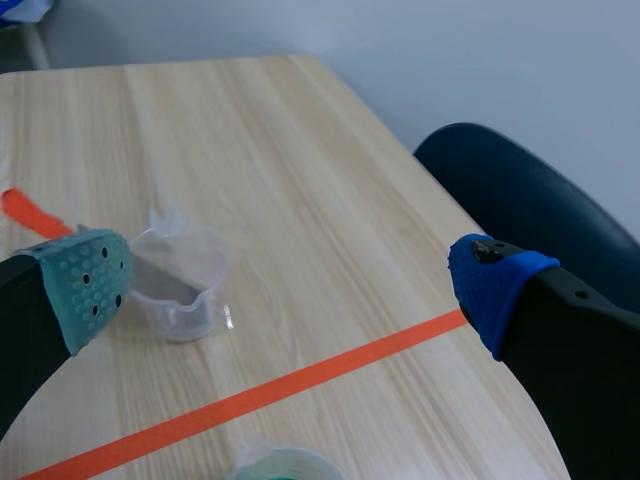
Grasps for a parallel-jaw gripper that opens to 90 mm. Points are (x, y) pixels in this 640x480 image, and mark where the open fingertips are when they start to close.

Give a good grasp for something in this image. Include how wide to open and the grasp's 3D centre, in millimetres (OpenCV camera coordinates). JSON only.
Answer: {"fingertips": [[173, 298], [180, 343]], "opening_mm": 46, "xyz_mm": [-128, 70, 334]}

